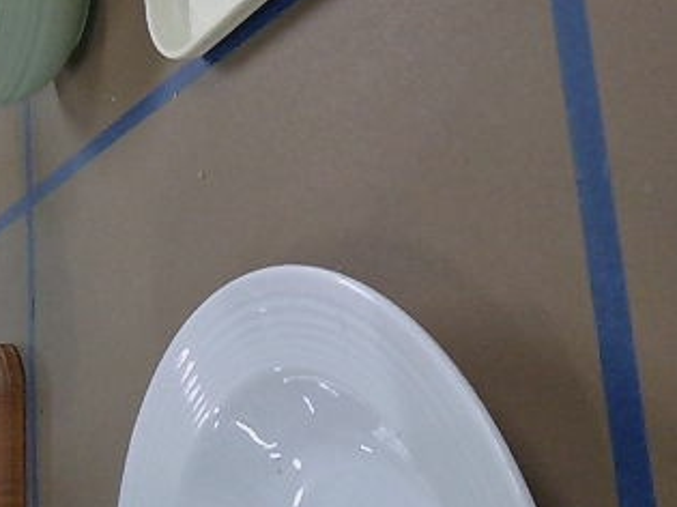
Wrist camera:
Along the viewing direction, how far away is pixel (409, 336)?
Pixel (409, 336) is at a depth of 23.1 centimetres.
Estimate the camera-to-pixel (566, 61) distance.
The distance from the camera to pixel (566, 61) is 24.5 centimetres.
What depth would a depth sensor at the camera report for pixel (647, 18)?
The estimated depth of pixel (647, 18) from the camera is 22.6 centimetres.
